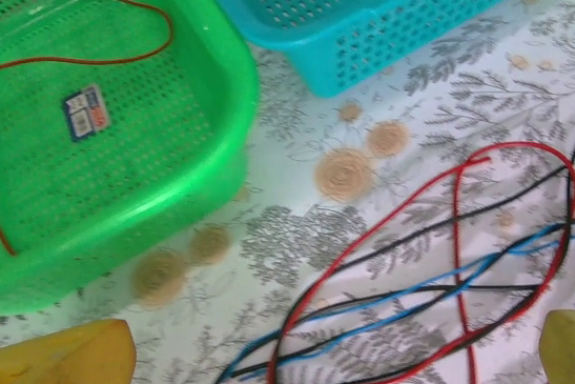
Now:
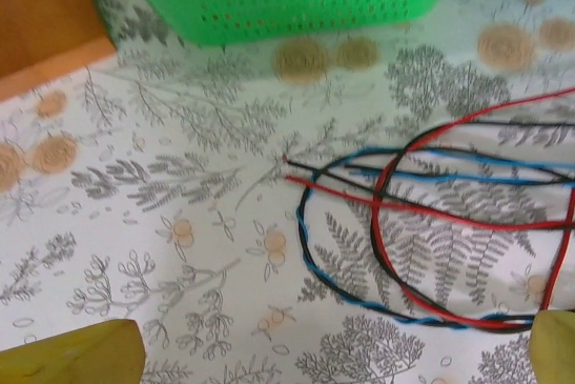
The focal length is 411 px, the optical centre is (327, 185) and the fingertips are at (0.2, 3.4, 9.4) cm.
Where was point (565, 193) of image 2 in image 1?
[452, 303]
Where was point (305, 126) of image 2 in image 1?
[182, 347]
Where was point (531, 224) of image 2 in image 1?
[433, 355]
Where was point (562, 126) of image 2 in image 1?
[423, 232]
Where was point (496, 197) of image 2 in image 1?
[389, 338]
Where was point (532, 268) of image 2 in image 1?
out of view
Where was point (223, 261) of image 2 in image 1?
out of view
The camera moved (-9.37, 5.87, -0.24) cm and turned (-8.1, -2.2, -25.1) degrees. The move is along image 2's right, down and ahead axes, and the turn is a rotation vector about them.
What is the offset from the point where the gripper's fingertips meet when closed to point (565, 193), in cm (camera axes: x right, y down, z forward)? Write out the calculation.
In image 1: (452, 303)
Lens distortion: small
With the camera's turn undone = (452, 303) rotated by (8.1, 2.2, 25.1) degrees = (416, 288)
Disparity in x = 416 − 565 = -149 px
Pixels from centre = 416 − 327 = 89 px
Depth = (focal length × move right − pixels from centre × move ahead) ÷ disparity = (411 × (-9.37) − 89 × (-0.24)) ÷ (-149) = (-3851.07 − (-21.36)) ÷ (-149) = -3829.71 ÷ (-149) = 25.7 cm
Right of the camera = (x − centre x) × depth ÷ focal length = (565 − 327) × 25.7 ÷ 411 = 14.9 cm
Down from the camera = (y − centre y) × depth ÷ focal length = (193 − 185) × 25.7 ÷ 411 = 0.5 cm
Offset = (right, down, depth) − fingertips = (14.9, 0.5, 25.7) − (0.2, 3.4, 9.4) = (14.7, -2.9, 16.3) cm
Between the fingers? no
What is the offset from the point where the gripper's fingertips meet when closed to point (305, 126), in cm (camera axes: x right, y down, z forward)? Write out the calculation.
In image 1: (182, 347)
Lens distortion: small
With the camera's turn undone = (182, 347) rotated by (8.1, 2.2, 25.1) degrees = (163, 214)
Disparity in x = 163 − 305 = -142 px
Pixels from centre = 163 − 327 = -164 px
Depth = (focal length × move right − pixels from centre × move ahead) ÷ disparity = (411 × (-9.37) − (-164) × (-0.24)) ÷ (-142) = (-3851.07 − 39.36) ÷ (-142) = -3890.43 ÷ (-142) = 27.4 cm
Right of the camera = (x − centre x) × depth ÷ focal length = (305 − 327) × 27.4 ÷ 411 = -1.5 cm
Down from the camera = (y − centre y) × depth ÷ focal length = (126 − 185) × 27.4 ÷ 411 = -3.9 cm
Offset = (right, down, depth) − fingertips = (-1.5, -3.9, 27.4) − (0.2, 3.4, 9.4) = (-1.7, -7.3, 18.0) cm
Between the fingers? no
